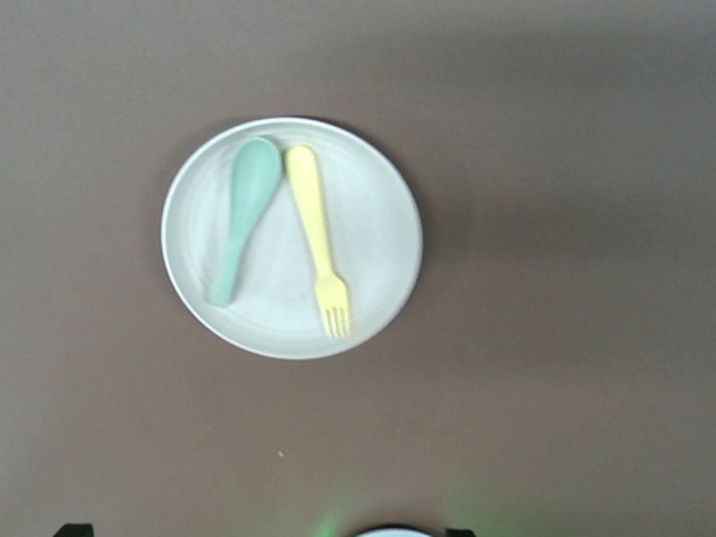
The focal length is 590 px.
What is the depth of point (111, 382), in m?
0.560
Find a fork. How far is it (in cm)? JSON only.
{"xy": [300, 158], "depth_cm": 43.1}
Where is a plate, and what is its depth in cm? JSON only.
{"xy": [269, 318], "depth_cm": 51.2}
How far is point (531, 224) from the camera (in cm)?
45.6
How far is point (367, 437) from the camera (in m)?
0.580
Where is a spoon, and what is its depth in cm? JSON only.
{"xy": [257, 169], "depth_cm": 42.8}
